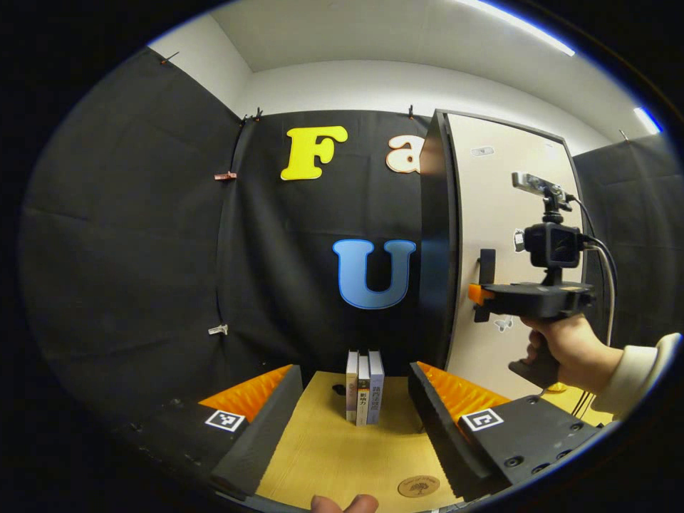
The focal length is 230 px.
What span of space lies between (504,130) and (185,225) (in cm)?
98.6

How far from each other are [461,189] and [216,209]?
873 millimetres

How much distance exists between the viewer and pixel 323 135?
0.88m

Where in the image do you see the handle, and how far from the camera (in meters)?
(486, 261), 0.339 meters

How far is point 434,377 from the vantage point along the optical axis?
0.12 metres

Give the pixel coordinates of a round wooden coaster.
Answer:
(418, 486)

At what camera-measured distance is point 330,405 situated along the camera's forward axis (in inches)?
25.52

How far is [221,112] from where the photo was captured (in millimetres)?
696

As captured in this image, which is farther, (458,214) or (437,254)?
(437,254)

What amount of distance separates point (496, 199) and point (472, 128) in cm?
19.2

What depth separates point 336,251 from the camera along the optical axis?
880 millimetres

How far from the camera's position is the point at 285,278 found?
0.89m

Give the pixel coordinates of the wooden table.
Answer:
[328,456]

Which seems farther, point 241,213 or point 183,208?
point 241,213

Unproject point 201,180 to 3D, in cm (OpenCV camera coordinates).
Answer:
(-53.8, -32.8, 70.9)

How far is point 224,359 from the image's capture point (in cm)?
82.6

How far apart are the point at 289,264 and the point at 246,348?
19.03 inches

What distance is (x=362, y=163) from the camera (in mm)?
873

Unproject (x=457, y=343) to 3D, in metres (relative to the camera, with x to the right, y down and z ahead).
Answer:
(0.228, 0.197, 0.379)

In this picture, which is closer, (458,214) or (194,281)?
(458,214)
